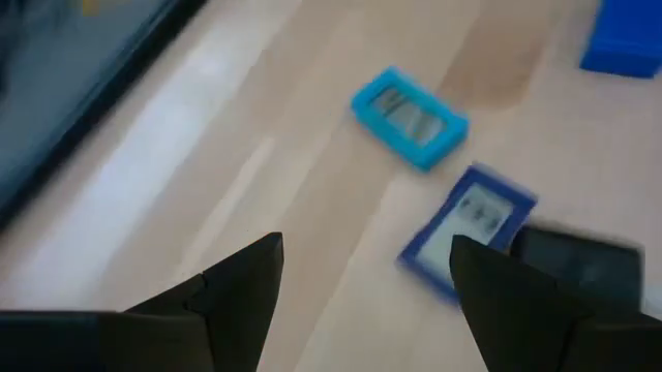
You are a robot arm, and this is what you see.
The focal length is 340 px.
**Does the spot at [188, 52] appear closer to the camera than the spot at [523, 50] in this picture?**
no

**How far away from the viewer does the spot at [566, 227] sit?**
16.0 cm

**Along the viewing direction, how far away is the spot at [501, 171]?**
17.9 cm

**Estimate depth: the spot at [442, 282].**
15.2 cm

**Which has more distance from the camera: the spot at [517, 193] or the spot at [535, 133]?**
the spot at [535, 133]

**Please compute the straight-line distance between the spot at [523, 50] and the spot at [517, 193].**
10.7 cm

